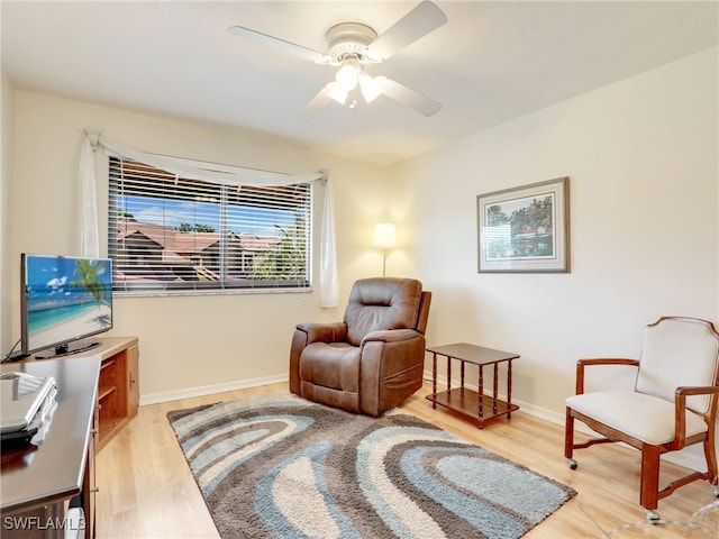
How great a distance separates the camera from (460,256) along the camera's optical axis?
3.51m

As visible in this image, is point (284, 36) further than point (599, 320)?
No

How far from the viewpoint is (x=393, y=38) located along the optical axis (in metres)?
1.59

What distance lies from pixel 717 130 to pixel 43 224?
14.2ft

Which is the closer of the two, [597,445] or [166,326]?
[597,445]

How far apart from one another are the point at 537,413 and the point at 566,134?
211cm

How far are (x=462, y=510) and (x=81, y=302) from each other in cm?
252

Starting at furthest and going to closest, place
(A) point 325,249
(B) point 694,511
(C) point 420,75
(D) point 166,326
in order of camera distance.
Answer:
(A) point 325,249, (D) point 166,326, (C) point 420,75, (B) point 694,511

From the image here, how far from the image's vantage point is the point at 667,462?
216cm

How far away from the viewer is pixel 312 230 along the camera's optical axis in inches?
151

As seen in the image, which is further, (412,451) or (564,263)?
(564,263)

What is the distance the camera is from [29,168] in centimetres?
261

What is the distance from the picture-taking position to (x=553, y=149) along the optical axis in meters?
2.77

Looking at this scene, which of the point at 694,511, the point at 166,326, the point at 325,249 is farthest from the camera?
the point at 325,249

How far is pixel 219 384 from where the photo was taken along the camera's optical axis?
3.31 m

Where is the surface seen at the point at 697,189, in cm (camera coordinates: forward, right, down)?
(211, 193, -46)

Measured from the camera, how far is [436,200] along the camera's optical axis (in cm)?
375

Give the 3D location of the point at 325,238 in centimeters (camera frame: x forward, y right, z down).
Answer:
(382, -36, -32)

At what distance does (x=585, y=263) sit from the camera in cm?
259

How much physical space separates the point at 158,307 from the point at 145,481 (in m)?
1.48

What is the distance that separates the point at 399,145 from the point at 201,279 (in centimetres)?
228

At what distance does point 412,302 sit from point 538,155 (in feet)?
5.04

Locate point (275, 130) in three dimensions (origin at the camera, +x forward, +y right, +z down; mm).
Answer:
(3344, -761, -1261)
